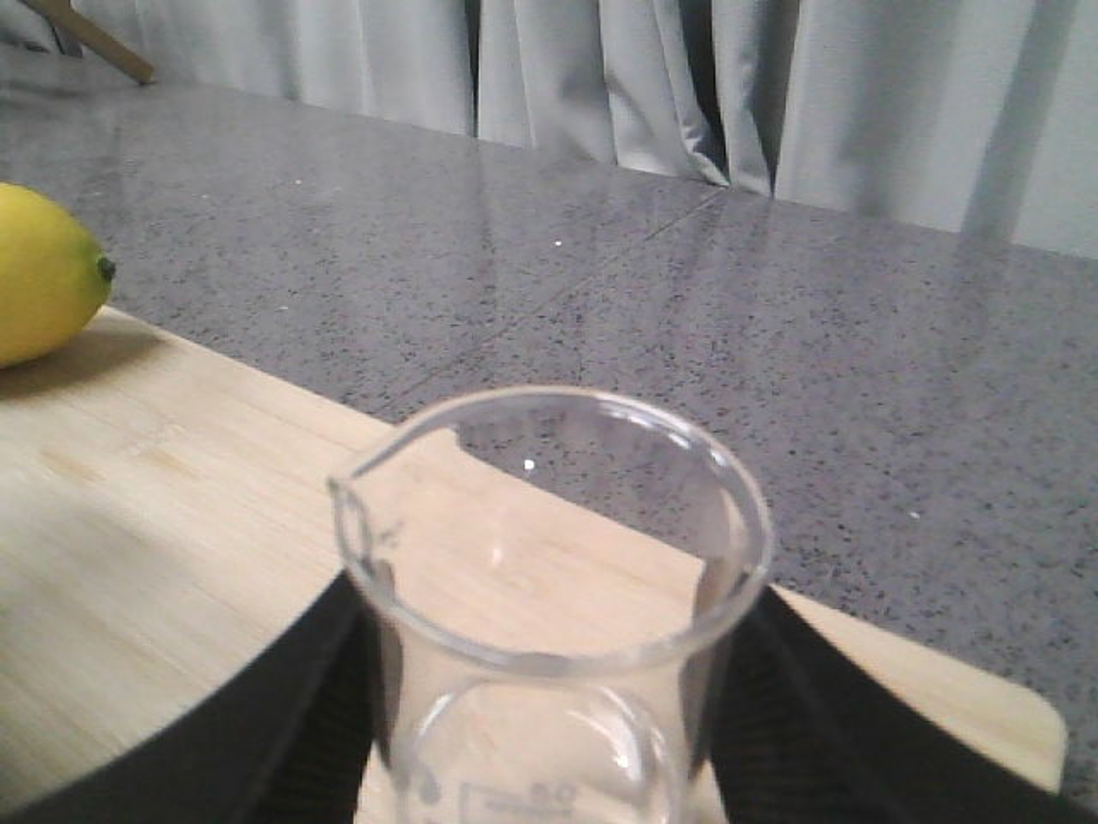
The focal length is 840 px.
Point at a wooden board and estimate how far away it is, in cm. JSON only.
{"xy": [165, 510], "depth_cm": 22.6}
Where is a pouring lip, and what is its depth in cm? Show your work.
Location: (729, 608)
Opposite edges: (346, 565), (762, 497)
Size in the image = √((762 − 346)² + (565 − 497)²) = 422 px
Actual size ≈ 5.1 cm
Depth = focal length × actual size ÷ size in the image = 840 × 5.1 ÷ 422 = 10.2 cm
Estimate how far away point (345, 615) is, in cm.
9.6
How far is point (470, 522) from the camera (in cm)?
12.0
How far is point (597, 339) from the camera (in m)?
0.35
